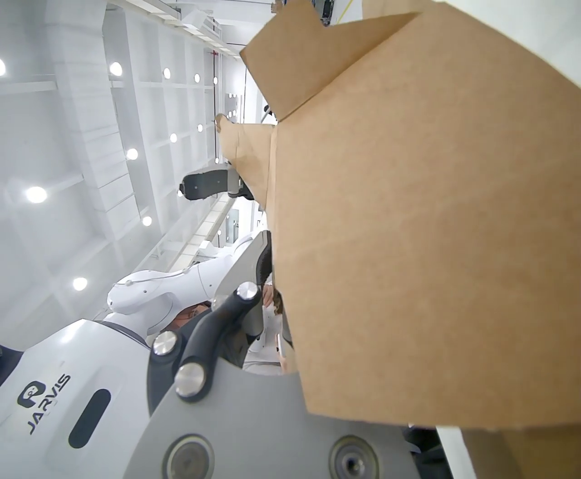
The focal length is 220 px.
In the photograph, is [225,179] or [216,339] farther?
[225,179]

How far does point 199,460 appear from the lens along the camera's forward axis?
4.4 cm

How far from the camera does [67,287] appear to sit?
3178mm

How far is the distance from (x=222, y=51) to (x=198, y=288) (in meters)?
7.34

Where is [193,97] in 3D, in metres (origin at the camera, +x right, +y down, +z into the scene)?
(-2.312, -3.343, 5.364)

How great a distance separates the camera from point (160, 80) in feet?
14.43

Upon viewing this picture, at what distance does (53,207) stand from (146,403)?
4.29 metres

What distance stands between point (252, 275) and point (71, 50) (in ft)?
16.29

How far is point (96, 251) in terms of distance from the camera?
357.3 centimetres

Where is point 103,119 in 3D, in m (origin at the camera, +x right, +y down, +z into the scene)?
(-3.107, -1.894, 3.523)

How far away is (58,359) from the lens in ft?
0.91

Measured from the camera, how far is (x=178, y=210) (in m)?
5.44

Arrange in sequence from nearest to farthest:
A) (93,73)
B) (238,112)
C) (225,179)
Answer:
(225,179) → (93,73) → (238,112)

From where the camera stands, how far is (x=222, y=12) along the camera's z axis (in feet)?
12.22

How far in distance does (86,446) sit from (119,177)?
4.83m

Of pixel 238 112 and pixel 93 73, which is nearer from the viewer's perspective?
pixel 93 73

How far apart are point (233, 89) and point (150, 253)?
5.00 meters

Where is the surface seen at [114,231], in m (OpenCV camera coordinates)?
(-3.153, 0.045, 3.903)

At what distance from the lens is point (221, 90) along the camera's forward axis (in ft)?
20.24

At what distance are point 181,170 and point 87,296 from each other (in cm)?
332.8

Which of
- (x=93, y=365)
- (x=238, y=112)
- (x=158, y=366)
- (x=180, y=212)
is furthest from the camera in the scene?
(x=238, y=112)

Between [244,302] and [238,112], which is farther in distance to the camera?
[238,112]

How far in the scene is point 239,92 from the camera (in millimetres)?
6087
